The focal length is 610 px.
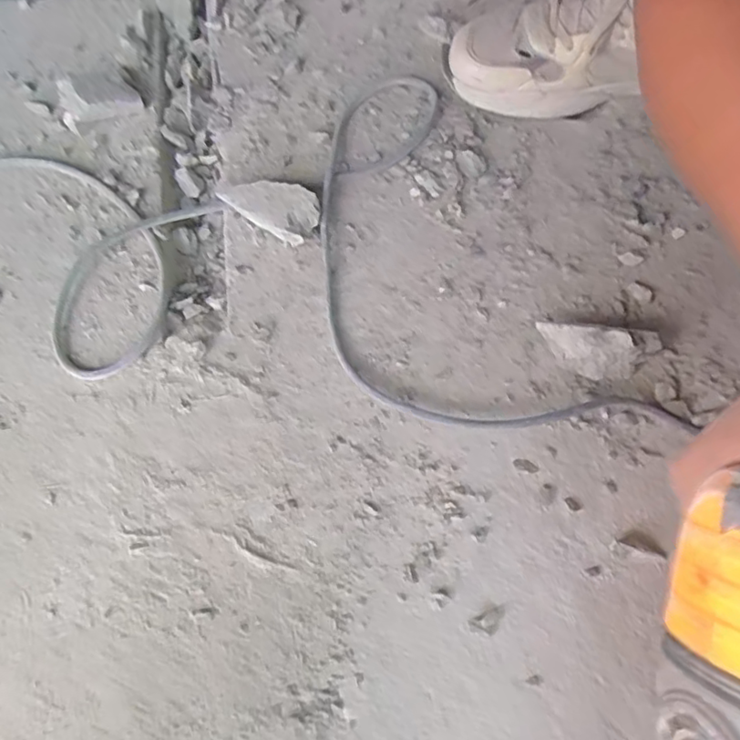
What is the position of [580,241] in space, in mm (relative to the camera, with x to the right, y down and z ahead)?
(179, -109, 519)

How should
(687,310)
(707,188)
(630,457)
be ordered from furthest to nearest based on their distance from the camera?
(687,310), (630,457), (707,188)

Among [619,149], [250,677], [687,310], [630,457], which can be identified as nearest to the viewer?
[250,677]

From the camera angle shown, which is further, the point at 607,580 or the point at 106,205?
the point at 106,205

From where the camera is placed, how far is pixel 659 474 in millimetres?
443

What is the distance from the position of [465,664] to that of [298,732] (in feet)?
0.379

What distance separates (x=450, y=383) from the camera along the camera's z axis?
1.553 feet

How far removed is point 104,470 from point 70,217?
25.4 centimetres

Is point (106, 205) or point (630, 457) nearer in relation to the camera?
point (630, 457)

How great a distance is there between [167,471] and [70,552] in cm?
8.7

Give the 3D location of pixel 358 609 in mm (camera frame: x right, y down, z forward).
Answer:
(-8, 164, 418)

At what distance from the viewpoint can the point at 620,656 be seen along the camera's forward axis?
401mm

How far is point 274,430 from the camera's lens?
1.535ft

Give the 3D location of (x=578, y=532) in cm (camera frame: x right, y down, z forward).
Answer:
(14.7, 11.5, 43.1)

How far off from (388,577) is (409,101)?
1.431 ft

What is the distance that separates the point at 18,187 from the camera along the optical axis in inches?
22.91

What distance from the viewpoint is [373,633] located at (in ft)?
1.351

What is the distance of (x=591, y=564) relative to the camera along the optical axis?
42.2cm

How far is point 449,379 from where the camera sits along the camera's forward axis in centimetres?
47.4

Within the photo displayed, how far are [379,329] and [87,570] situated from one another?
28.2 cm

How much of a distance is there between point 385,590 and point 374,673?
0.053 meters

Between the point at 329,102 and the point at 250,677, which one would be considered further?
the point at 329,102

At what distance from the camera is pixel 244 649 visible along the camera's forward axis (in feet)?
1.348
